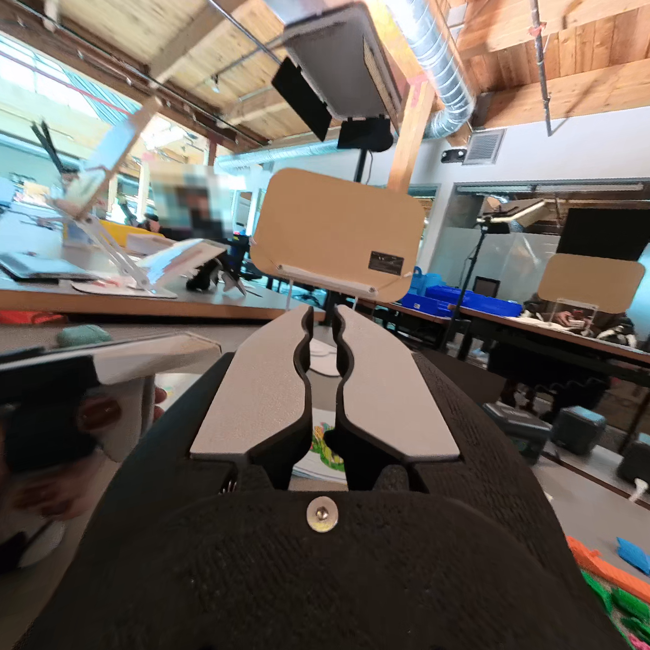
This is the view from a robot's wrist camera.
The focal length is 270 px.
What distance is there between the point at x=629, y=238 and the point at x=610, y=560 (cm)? Best guess: 147.4 centimeters.
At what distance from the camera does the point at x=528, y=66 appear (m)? Approximately 2.911 meters.
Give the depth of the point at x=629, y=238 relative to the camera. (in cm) Somewhere near 114.2 centimeters.
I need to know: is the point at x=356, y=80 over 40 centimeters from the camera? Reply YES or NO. YES
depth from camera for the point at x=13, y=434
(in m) About 0.114 meters.
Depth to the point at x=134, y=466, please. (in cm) I'd estimate 6.1 centimeters.
